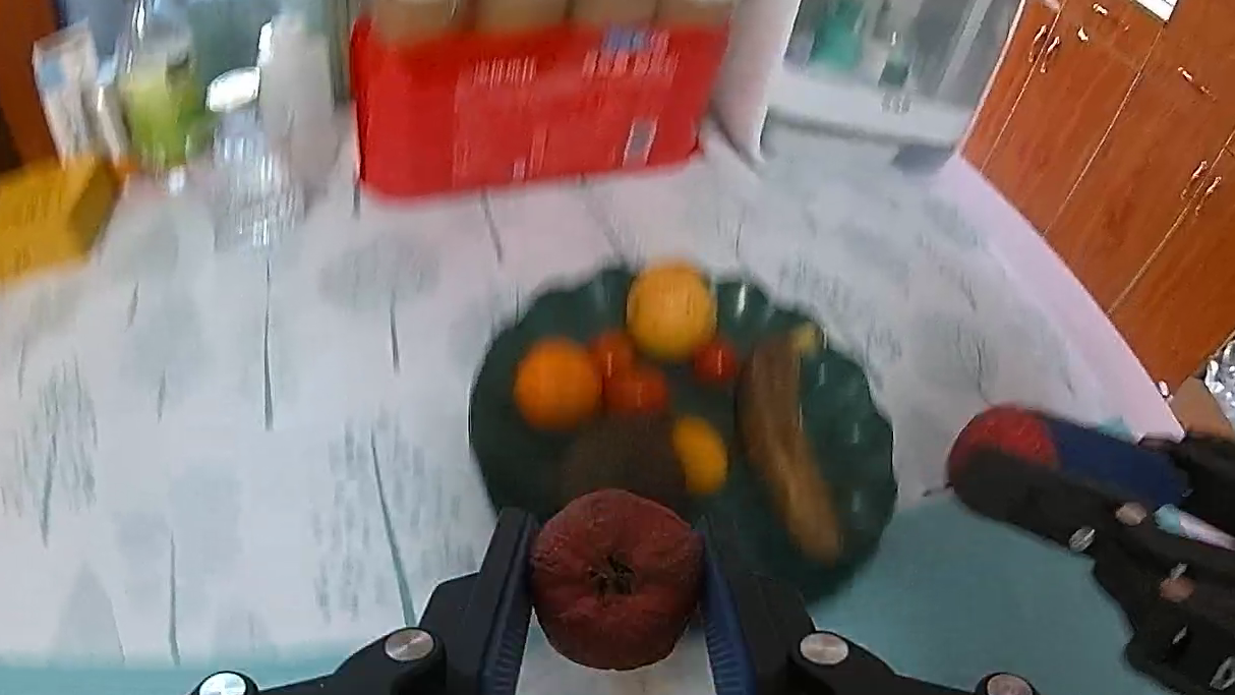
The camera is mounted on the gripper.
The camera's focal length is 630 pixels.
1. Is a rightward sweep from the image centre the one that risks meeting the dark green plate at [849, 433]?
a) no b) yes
b
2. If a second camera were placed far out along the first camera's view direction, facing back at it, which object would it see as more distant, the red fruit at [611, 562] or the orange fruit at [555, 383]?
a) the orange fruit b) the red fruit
b
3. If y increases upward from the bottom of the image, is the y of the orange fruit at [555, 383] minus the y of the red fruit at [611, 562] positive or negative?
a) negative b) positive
b
